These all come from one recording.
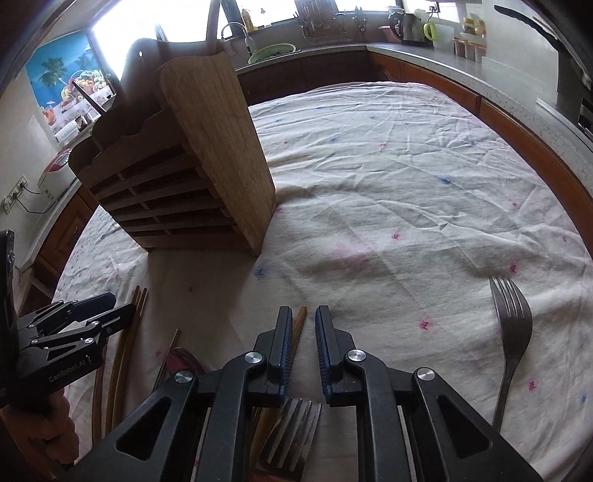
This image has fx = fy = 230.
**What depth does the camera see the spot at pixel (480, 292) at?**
Roughly 107 millimetres

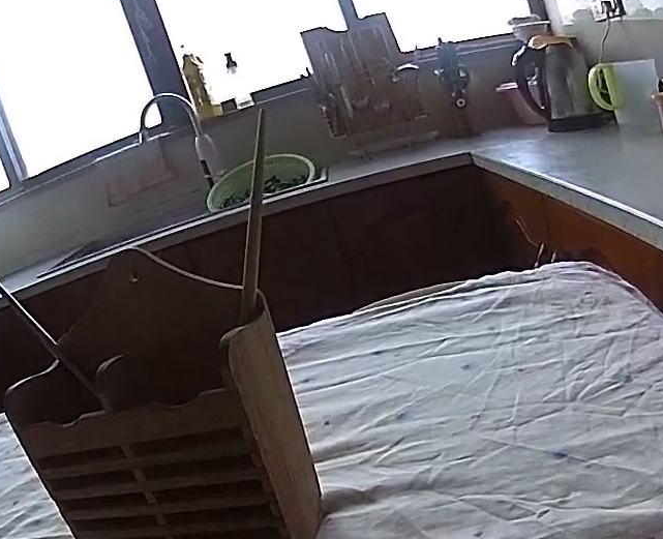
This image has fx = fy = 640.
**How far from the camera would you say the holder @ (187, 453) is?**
Roughly 306 millimetres

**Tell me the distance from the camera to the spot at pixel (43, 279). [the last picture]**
Roughly 1551 millimetres

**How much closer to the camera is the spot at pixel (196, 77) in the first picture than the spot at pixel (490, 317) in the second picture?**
519 millimetres

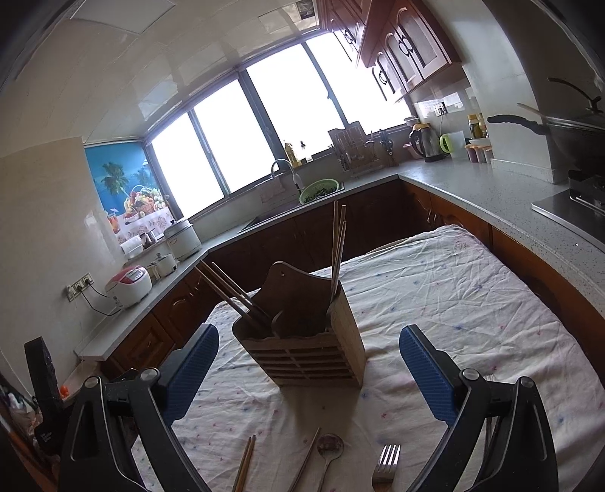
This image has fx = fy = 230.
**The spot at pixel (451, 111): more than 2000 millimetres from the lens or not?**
No

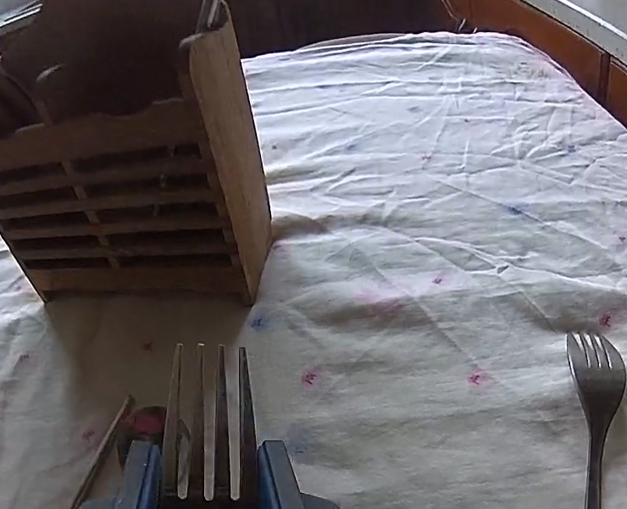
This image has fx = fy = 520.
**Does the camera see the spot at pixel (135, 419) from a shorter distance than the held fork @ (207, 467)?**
No

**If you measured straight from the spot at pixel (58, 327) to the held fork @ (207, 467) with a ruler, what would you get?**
Roughly 208 millimetres

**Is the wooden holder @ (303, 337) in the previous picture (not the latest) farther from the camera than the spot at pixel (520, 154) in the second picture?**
No

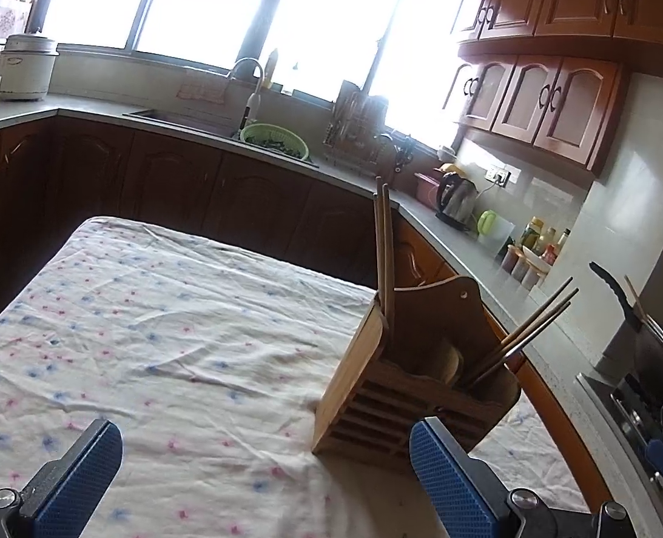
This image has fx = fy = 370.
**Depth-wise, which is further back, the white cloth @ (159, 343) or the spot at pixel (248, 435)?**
The white cloth @ (159, 343)

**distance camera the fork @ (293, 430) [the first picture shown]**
Roughly 91 millimetres

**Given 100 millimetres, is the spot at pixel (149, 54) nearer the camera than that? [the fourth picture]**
No

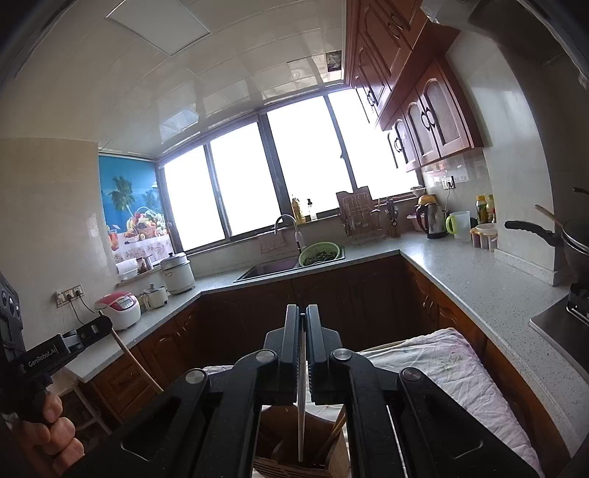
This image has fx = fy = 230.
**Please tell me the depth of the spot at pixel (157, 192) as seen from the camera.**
Roughly 2136 millimetres

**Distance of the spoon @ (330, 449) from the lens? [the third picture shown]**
Roughly 202 millimetres

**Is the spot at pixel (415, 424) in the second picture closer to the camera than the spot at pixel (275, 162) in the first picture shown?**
No

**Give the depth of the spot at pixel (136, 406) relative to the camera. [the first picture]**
Roughly 109 millimetres

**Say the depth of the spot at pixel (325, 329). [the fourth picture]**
Roughly 253 millimetres

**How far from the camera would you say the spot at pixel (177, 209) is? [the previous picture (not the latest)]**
Roughly 1359 millimetres

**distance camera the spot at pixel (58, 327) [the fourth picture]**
Roughly 274 millimetres

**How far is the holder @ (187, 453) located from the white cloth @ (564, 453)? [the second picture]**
Roughly 224 millimetres

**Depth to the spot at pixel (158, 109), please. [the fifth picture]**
Roughly 1645 millimetres

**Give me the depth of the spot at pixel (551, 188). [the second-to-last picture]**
Roughly 1413 millimetres

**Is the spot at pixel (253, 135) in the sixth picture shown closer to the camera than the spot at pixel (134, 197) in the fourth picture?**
No

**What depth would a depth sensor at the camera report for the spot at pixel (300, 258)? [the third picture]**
Roughly 1584 millimetres

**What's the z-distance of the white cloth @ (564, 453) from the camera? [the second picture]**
Roughly 359 millimetres

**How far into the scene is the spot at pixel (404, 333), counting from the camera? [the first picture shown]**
Roughly 109 millimetres

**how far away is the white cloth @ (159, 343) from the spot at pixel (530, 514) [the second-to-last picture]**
Roughly 357 millimetres

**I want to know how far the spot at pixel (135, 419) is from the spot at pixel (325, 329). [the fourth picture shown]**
Roughly 100 millimetres

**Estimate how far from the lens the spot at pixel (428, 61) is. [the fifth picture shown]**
Roughly 1965 millimetres

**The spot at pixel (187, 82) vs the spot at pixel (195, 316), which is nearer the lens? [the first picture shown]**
The spot at pixel (187, 82)

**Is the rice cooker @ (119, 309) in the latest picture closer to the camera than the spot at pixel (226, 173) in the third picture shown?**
Yes

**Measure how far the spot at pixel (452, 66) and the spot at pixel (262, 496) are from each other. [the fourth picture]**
Roughly 490 millimetres

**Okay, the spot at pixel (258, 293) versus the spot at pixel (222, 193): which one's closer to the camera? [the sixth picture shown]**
The spot at pixel (258, 293)

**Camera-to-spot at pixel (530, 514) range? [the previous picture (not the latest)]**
Roughly 61 millimetres

